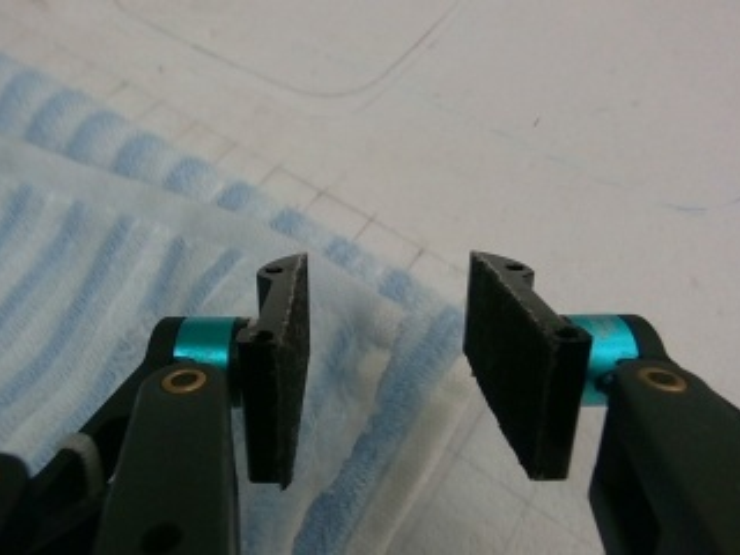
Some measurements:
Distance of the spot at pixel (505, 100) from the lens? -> Estimated at 0.193 metres.
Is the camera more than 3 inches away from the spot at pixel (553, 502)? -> Yes
